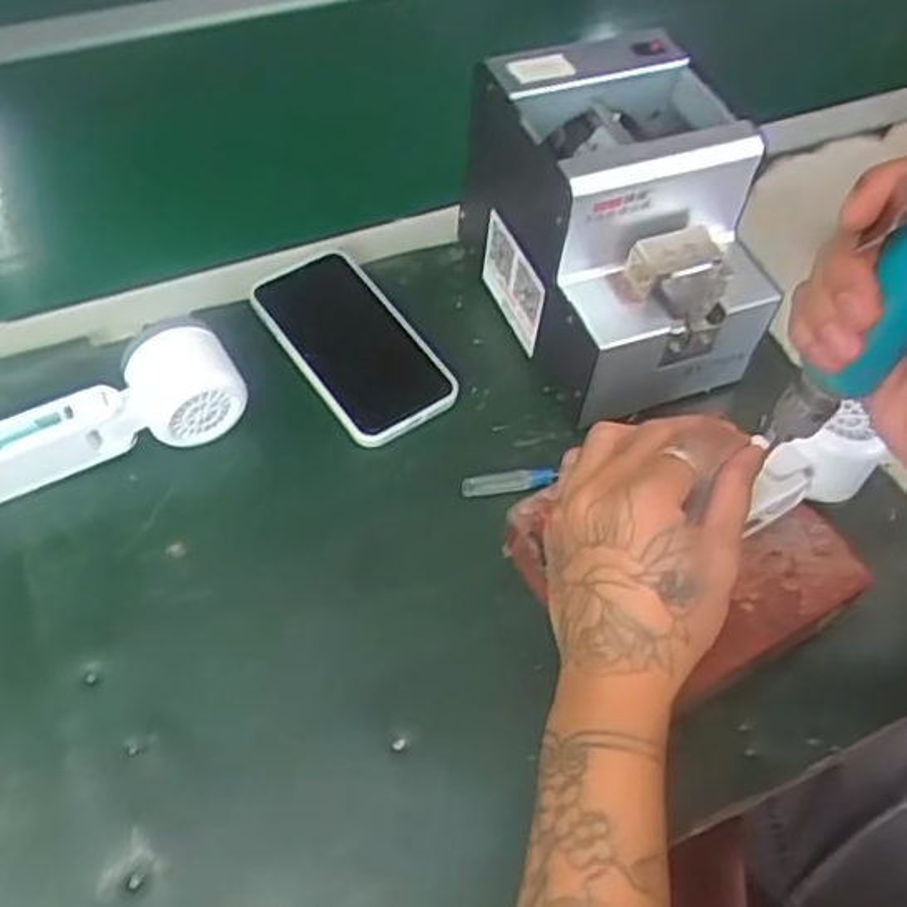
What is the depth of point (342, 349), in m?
0.589
